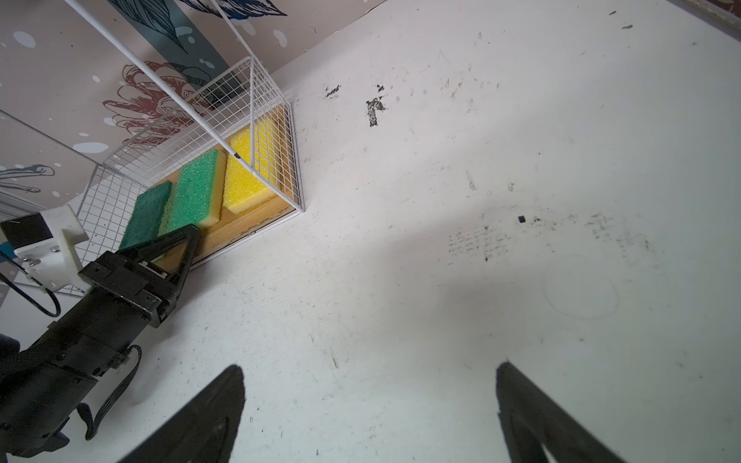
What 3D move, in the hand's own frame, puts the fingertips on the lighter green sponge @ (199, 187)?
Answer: Measured from the fingertips in the gripper's frame, the lighter green sponge @ (199, 187) lies 8.9 inches to the left, 1.0 inches down and 11.0 inches forward.
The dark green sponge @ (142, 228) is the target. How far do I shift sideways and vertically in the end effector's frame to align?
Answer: To center the dark green sponge @ (142, 228) on the tool axis, the gripper moves 12.4 inches to the left and 3.1 inches down.
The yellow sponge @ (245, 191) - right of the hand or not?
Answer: no
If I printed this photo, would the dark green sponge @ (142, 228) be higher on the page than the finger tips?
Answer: Yes.
